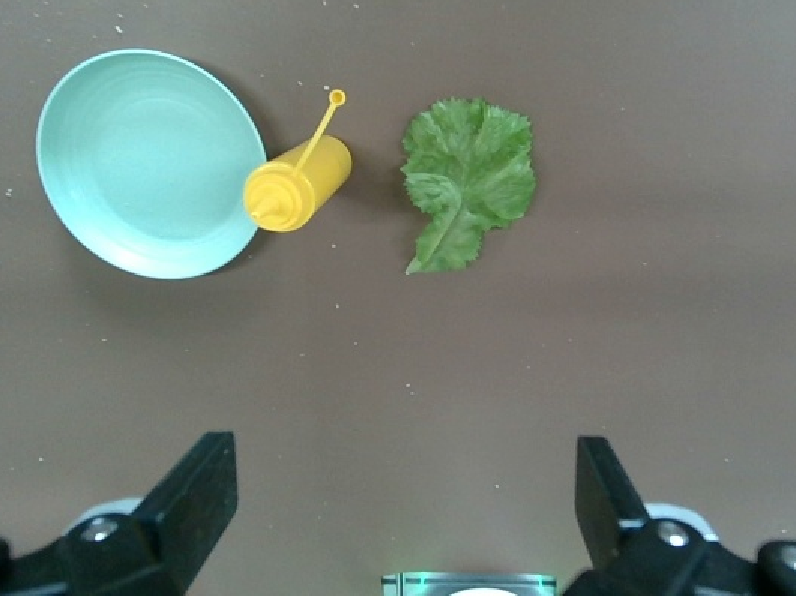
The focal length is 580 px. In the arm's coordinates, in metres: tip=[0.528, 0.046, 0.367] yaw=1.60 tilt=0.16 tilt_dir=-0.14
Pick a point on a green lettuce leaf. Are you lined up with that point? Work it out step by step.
Green lettuce leaf: pixel (470, 179)
Spot straight below the gripper: (443, 198)
Gap right in the picture ≈ 0.023 m
Gap up in the picture ≈ 0.014 m
Picture right, in the arm's axes = (cos(yaw), sin(yaw)) = (cos(1.60), sin(1.60)) = (-0.029, 1.000)
Picture up, in the arm's axes = (-sin(yaw), cos(yaw)) = (-1.000, -0.029)
Move = gap right × picture right + gap up × picture up = 0.023 × (-0.029, 1.000) + 0.014 × (-1.000, -0.029) = (-0.015, 0.023) m
Target = tip + move = (0.528, 0.046) + (-0.015, 0.023) = (0.513, 0.069) m
Distance to move = √((-0.015)² + 0.023²) = 0.027 m
Lined up (within 0.02 m)? 0.027 ≥ 0.02, so no
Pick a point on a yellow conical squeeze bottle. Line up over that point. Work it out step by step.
Yellow conical squeeze bottle: pixel (287, 189)
Spot straight below the gripper: (443, 198)
Gap right in the picture ≈ -0.095 m
Gap up in the picture ≈ 0.034 m
Picture right, in the arm's axes = (cos(yaw), sin(yaw)) = (cos(1.60), sin(1.60)) = (-0.029, 1.000)
Picture up, in the arm's axes = (-sin(yaw), cos(yaw)) = (-1.000, -0.029)
Move = gap right × picture right + gap up × picture up = -0.095 × (-0.029, 1.000) + 0.034 × (-1.000, -0.029) = (-0.031, -0.096) m
Target = tip + move = (0.528, 0.046) + (-0.031, -0.096) = (0.497, -0.050) m
Distance to move = √((-0.031)² + (-0.096)²) = 0.101 m
Lined up before the move (within 0.02 m)? 0.101 ≥ 0.02, so no
